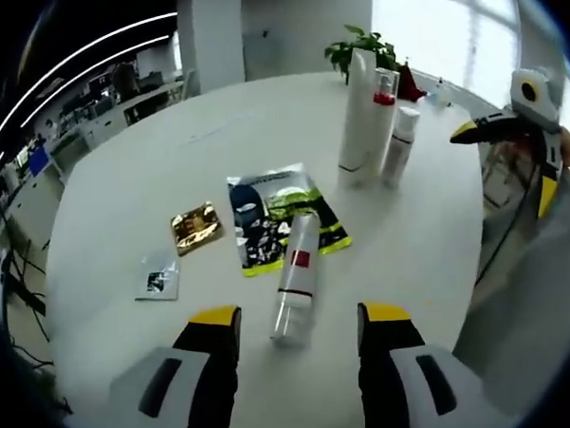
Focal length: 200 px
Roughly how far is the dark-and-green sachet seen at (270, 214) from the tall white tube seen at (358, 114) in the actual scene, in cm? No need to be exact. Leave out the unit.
16
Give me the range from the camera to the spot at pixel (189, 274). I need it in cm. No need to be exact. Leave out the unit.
19
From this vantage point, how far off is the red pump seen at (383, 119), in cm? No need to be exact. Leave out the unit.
22
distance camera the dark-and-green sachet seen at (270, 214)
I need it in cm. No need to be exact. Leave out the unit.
24
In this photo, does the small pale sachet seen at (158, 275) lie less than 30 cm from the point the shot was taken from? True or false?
True.
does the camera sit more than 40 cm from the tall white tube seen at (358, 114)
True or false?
False.
